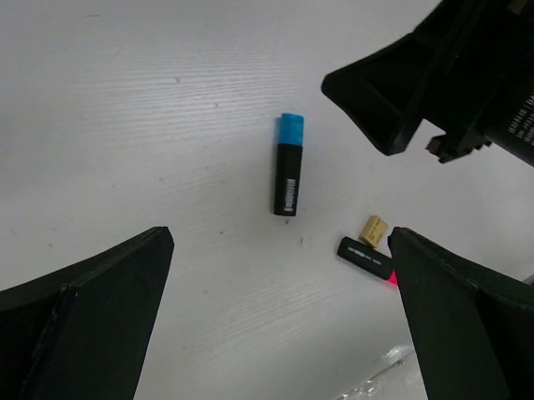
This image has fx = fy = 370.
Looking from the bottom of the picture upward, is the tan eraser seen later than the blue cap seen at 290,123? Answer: no
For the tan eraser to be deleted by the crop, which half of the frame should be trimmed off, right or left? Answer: right
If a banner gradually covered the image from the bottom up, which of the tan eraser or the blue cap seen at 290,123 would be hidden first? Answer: the tan eraser
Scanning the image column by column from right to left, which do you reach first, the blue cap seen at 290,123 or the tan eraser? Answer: the tan eraser
